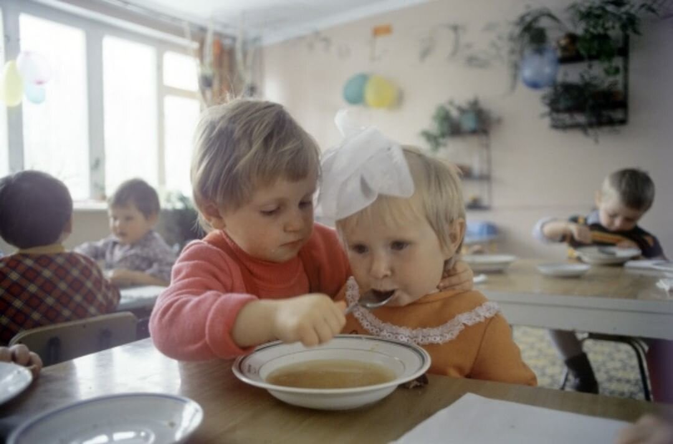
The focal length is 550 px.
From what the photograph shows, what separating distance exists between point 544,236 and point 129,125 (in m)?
4.24

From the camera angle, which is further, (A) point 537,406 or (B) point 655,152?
(B) point 655,152

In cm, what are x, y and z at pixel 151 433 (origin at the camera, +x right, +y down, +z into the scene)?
(-19, 22, 58)

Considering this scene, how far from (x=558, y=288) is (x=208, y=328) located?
137 centimetres

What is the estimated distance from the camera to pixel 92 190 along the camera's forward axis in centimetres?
503

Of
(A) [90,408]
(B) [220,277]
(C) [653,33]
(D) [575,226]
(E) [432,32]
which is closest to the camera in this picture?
(A) [90,408]

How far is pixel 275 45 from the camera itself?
6.60 meters

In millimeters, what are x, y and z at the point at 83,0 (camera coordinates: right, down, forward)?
(-2245, -1963, 4891)

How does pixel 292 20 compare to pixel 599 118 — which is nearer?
pixel 599 118

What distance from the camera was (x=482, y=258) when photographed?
2223mm

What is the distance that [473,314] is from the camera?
0.96 metres

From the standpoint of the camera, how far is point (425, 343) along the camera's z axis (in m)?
0.95

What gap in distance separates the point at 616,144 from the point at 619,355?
199cm

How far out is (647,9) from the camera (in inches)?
169

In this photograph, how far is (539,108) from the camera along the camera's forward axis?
194 inches

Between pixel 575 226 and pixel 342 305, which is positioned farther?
pixel 575 226

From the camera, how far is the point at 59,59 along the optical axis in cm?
462

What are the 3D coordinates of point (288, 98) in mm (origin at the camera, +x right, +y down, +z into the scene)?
(-580, -1477, 6621)

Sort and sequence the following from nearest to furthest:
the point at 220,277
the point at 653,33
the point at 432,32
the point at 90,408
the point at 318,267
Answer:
the point at 90,408 → the point at 220,277 → the point at 318,267 → the point at 653,33 → the point at 432,32

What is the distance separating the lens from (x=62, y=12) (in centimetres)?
476

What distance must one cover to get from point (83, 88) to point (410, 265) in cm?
478

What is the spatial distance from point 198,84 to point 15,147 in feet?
7.58

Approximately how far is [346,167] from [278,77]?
6076mm
